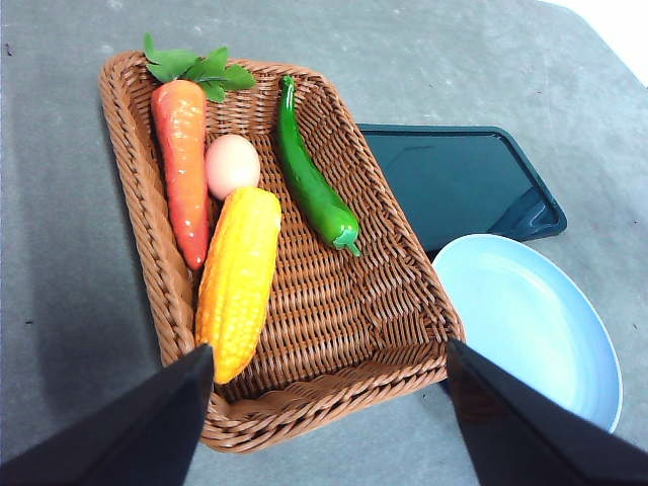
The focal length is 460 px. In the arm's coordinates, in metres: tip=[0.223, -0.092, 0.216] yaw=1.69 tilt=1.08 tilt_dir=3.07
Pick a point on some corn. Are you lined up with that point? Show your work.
Corn: at (240, 280)
Where the gripper would land if lowered vertically: below the picture
Error right in the picture ≈ -0.014 m
Error up in the picture ≈ 0.111 m
Picture right, in the arm's axes = (cos(yaw), sin(yaw)) = (cos(1.69), sin(1.69)) = (-0.119, 0.993)
Picture up, in the arm's axes = (-sin(yaw), cos(yaw)) = (-0.993, -0.119)
Move = error right × picture right + error up × picture up = -0.014 × (-0.119, 0.993) + 0.111 × (-0.993, -0.119) = (-0.109, -0.027) m
New position = tip + move = (0.223, -0.092) + (-0.109, -0.027) = (0.114, -0.119) m
Distance to move = √((-0.109)² + (-0.027)²) = 0.112 m
Lined up (within 0.02 m)? 0.112 ≥ 0.02, so no
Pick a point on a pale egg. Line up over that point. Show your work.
Pale egg: at (232, 166)
Where the gripper would land if lowered vertically: below the picture
Error right in the picture ≈ -0.033 m
Error up in the picture ≈ 0.213 m
Picture right, in the arm's axes = (cos(yaw), sin(yaw)) = (cos(1.69), sin(1.69)) = (-0.119, 0.993)
Picture up, in the arm's axes = (-sin(yaw), cos(yaw)) = (-0.993, -0.119)
Move = error right × picture right + error up × picture up = -0.033 × (-0.119, 0.993) + 0.213 × (-0.993, -0.119) = (-0.208, -0.058) m
New position = tip + move = (0.223, -0.092) + (-0.208, -0.058) = (0.015, -0.150) m
Distance to move = √((-0.208)² + (-0.058)²) = 0.216 m
Lined up already (within 0.02 m)? 0.216 ≥ 0.02, so no
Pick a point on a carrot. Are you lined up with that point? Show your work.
Carrot: at (182, 168)
Where the gripper would land if lowered vertically: below the picture
Error right in the picture ≈ -0.066 m
Error up in the picture ≈ 0.198 m
Picture right, in the arm's axes = (cos(yaw), sin(yaw)) = (cos(1.69), sin(1.69)) = (-0.119, 0.993)
Picture up, in the arm's axes = (-sin(yaw), cos(yaw)) = (-0.993, -0.119)
Move = error right × picture right + error up × picture up = -0.066 × (-0.119, 0.993) + 0.198 × (-0.993, -0.119) = (-0.189, -0.089) m
New position = tip + move = (0.223, -0.092) + (-0.189, -0.089) = (0.034, -0.181) m
Distance to move = √((-0.189)² + (-0.089)²) = 0.209 m
Lined up (within 0.02 m)? 0.209 ≥ 0.02, so no
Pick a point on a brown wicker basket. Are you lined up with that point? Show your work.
Brown wicker basket: at (334, 333)
Where the gripper would land if lowered vertically: below the picture
Error right in the picture ≈ 0.067 m
Error up in the picture ≈ 0.116 m
Picture right, in the arm's axes = (cos(yaw), sin(yaw)) = (cos(1.69), sin(1.69)) = (-0.119, 0.993)
Picture up, in the arm's axes = (-sin(yaw), cos(yaw)) = (-0.993, -0.119)
Move = error right × picture right + error up × picture up = 0.067 × (-0.119, 0.993) + 0.116 × (-0.993, -0.119) = (-0.123, 0.053) m
New position = tip + move = (0.223, -0.092) + (-0.123, 0.053) = (0.100, -0.039) m
Distance to move = √((-0.123)² + 0.053²) = 0.134 m
Lined up (within 0.02 m)? 0.134 ≥ 0.02, so no
